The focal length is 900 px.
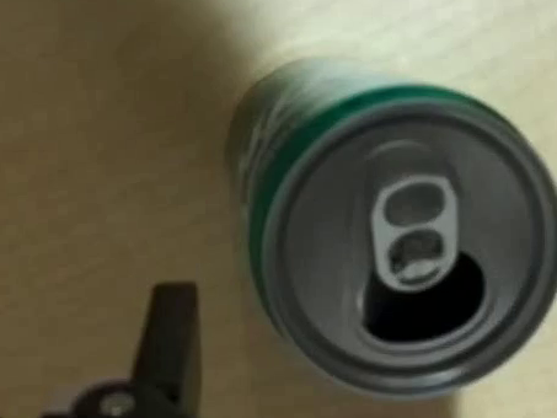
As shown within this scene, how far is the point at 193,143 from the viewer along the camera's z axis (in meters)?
0.249

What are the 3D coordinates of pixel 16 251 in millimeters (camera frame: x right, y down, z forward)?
(-73, 12, 250)

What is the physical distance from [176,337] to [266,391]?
5.41 inches

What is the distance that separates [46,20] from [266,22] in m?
0.058

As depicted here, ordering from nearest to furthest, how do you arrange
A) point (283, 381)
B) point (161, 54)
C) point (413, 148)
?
point (413, 148) → point (161, 54) → point (283, 381)

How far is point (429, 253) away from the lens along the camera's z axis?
0.156 m

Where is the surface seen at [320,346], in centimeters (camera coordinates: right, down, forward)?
(0.7, 2.4, 16.0)

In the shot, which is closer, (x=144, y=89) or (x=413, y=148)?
(x=413, y=148)

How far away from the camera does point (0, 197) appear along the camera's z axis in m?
0.247

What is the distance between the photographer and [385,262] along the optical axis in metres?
0.153

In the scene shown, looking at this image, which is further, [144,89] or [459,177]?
[144,89]

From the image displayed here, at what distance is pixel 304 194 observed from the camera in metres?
0.153

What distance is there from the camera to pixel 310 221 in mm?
154

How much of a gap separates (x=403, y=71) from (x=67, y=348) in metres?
0.123

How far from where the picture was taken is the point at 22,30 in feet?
0.785

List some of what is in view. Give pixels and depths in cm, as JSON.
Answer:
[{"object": "green can", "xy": [394, 234], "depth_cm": 15.2}]

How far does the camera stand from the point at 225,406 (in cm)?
26.6

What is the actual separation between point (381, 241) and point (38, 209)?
0.419ft
